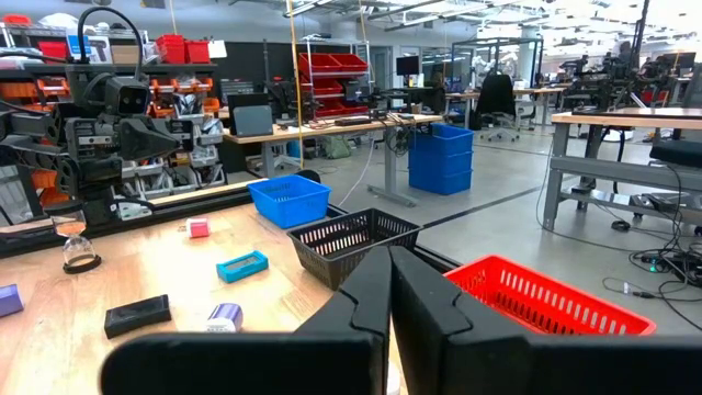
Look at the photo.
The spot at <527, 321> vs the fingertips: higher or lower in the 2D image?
lower

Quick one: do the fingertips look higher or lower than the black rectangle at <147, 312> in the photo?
higher

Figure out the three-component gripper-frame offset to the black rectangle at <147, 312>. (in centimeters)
left by 23 centimeters; down by 19 centimeters; forward by 22 centimeters

